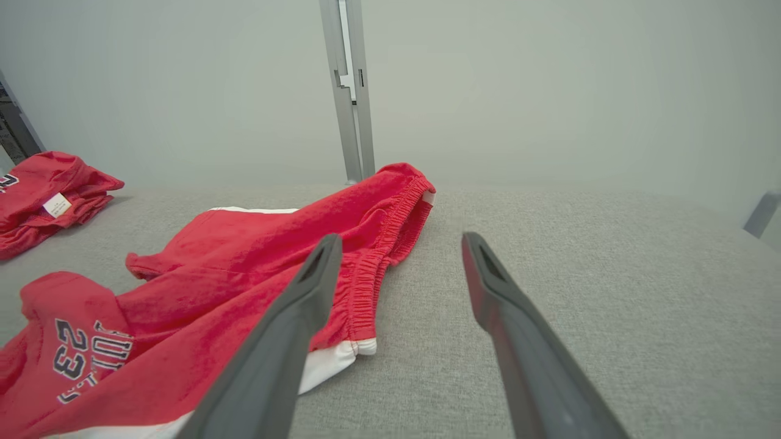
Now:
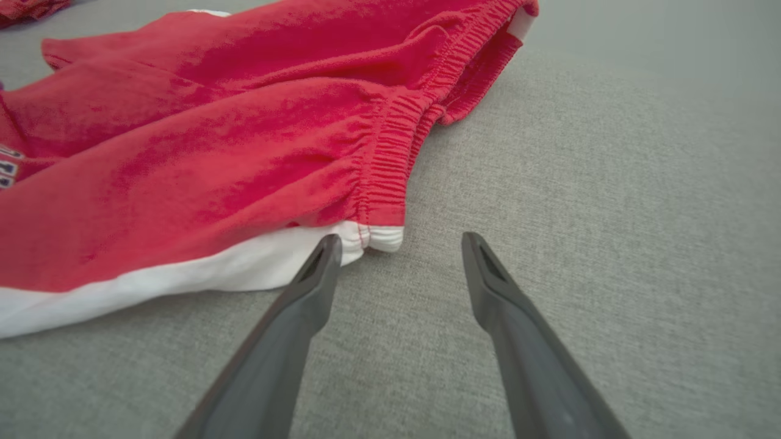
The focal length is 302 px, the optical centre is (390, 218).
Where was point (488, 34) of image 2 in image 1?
[409, 209]
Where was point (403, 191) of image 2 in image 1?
[372, 317]
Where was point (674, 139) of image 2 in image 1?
[543, 241]
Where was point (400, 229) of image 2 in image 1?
[374, 339]
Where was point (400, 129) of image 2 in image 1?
[366, 280]
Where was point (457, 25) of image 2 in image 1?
[391, 206]
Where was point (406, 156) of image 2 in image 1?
[371, 295]
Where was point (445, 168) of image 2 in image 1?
[399, 293]
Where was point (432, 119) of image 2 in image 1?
[384, 268]
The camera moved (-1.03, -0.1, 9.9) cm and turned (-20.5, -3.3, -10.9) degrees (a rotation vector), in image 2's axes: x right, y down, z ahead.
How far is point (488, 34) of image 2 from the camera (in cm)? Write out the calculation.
Match in image 1: (409, 209)
Lens distortion: small
Corrected for the turn = (409, 209) rotated by (20.5, 3.3, 10.9) degrees = (441, 101)
Parallax in y = 101 - 34 = 67 px
Pixels from centre = 101 - 218 = -117 px
Depth = (focal length × move down - pixels from centre × move ahead) / parallax = (302 × (-0.1) - (-117) × 9.9) / 67 = (-30.2 - (-1158.3)) / 67 = 1128.1 / 67 = 16.8 cm
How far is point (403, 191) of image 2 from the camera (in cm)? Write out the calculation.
Match in image 1: (372, 317)
Lens distortion: small
Corrected for the turn = (372, 317) rotated by (20.5, 3.3, 10.9) degrees = (382, 203)
Parallax in x = 382 - 403 = -21 px
Pixels from centre = 382 - 390 = -8 px
Depth = (focal length × move right - pixels from centre × move ahead) / parallax = (302 × (-1.03) - (-8) × 9.9) / (-21) = (-311.06 - (-79.2)) / (-21) = -231.86 / (-21) = 11.0 cm
